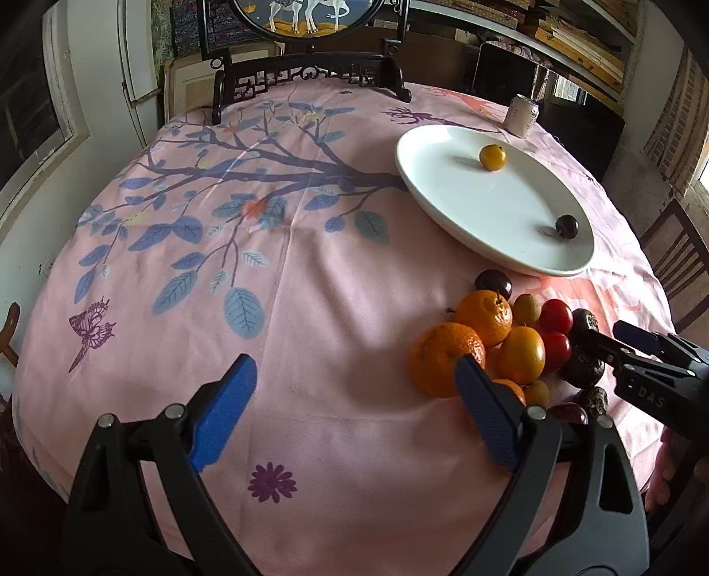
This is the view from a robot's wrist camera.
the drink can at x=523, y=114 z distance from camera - 15.8in
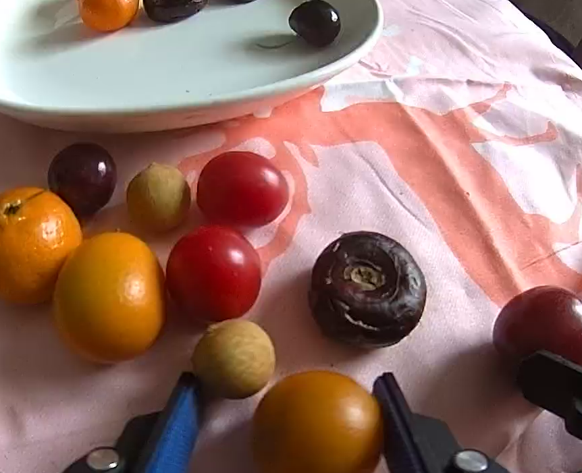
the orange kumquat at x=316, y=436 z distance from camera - 3.5in
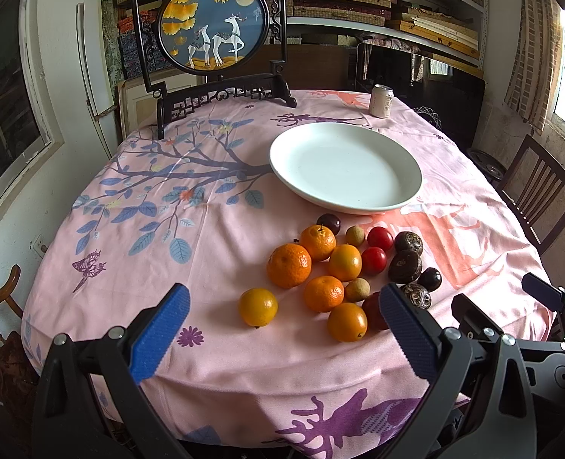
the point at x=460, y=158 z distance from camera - 16.1in
